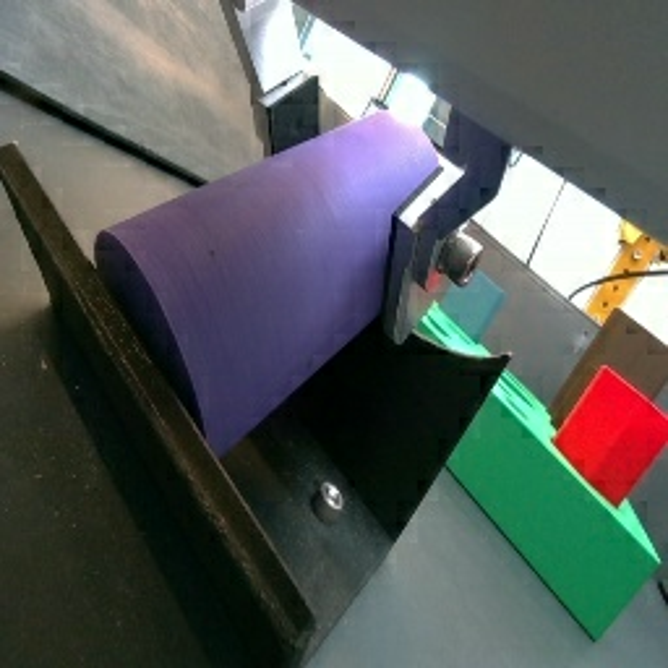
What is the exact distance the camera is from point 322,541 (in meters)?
0.130

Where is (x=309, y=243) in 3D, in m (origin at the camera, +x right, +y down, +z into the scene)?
(-0.004, -0.017, 0.102)

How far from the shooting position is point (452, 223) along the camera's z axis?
0.105 meters

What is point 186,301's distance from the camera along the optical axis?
84 millimetres

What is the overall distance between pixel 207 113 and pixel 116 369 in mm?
361

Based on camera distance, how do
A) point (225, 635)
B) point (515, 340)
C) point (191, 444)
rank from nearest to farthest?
point (191, 444) < point (225, 635) < point (515, 340)

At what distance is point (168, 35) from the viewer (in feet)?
1.179

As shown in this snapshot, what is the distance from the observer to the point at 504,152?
0.295ft

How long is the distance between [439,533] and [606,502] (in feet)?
0.388

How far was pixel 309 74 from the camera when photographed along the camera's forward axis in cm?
13.6

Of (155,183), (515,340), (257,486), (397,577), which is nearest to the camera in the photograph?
(257,486)

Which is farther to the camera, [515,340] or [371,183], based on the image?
[515,340]

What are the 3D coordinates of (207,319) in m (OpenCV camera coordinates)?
(-0.025, -0.002, 0.086)

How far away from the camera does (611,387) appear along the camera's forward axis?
0.830 feet

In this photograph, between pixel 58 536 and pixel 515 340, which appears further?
pixel 515 340

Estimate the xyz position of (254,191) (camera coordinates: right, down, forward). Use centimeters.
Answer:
(-1.8, -2.7, 10.2)

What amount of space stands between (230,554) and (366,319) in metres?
0.073

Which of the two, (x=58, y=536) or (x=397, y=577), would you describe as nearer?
(x=58, y=536)

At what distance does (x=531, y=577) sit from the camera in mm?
237

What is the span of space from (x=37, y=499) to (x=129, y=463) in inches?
0.97

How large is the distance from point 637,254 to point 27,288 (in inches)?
25.69

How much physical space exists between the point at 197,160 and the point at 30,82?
0.457 ft

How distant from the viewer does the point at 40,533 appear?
8.6cm
